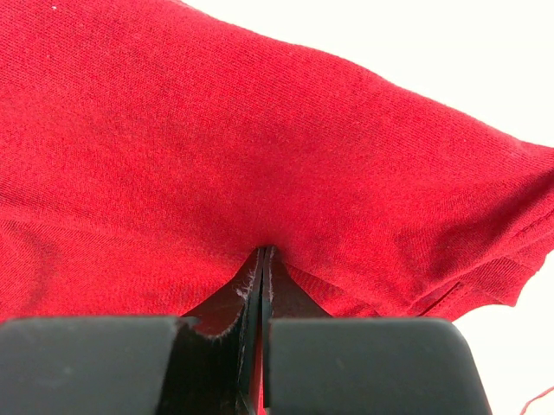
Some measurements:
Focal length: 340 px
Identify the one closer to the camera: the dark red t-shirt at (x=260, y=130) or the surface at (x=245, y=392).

Pretty sure it's the surface at (x=245, y=392).

